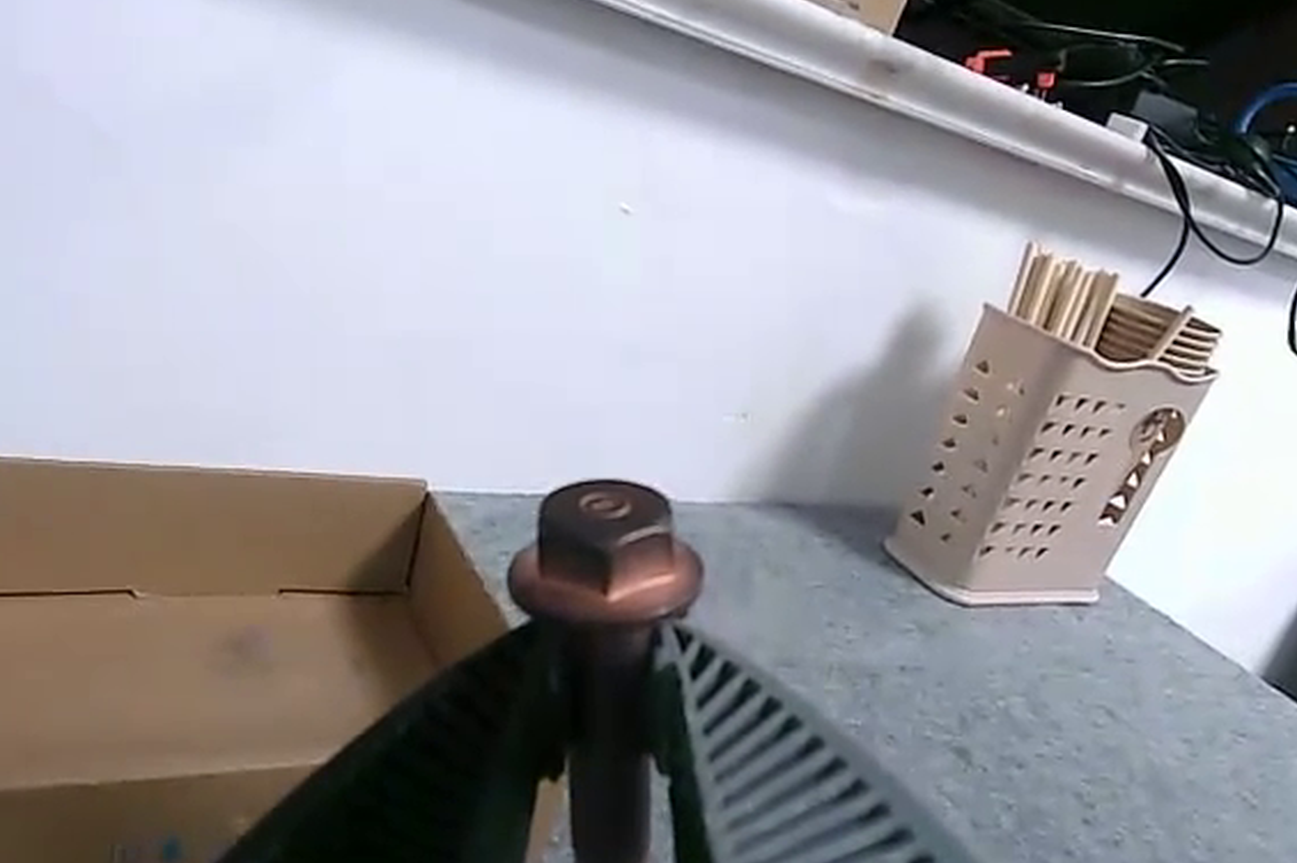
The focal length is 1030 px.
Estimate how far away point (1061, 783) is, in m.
0.442
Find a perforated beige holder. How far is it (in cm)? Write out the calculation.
Position in the image: (1052, 464)
Endpoints: (990, 602), (1094, 355)
Apparent size = sqrt((1094 - 990)**2 + (602 - 355)**2) = 268 px
Actual size ~ 15.3 cm
Distance = focal length * actual size / apparent size = 1030 * 15.3 / 268 = 58.8 cm
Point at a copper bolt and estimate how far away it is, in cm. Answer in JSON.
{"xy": [604, 568], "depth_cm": 12.2}
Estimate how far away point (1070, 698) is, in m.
0.518
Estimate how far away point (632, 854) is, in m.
0.141
